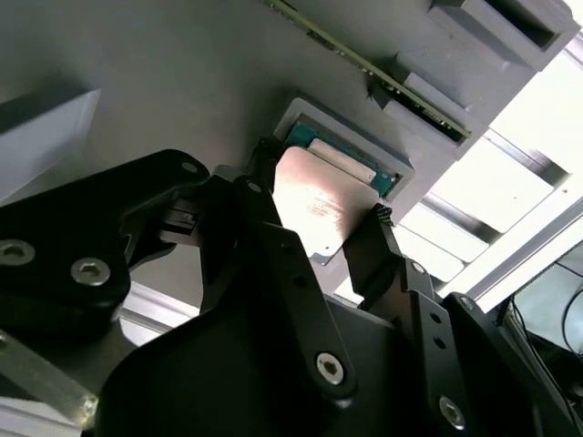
Tell me which of the spot at pixel (506, 350) and the spot at pixel (371, 25) is more distant from the lens.
Answer:
the spot at pixel (371, 25)
Straight-line distance, the spot at pixel (282, 145) to the spot at pixel (158, 70)? In millimetres, please.
Answer:
56mm
Find the depth of the spot at pixel (456, 33). In millimetres, please.
Answer:
128mm
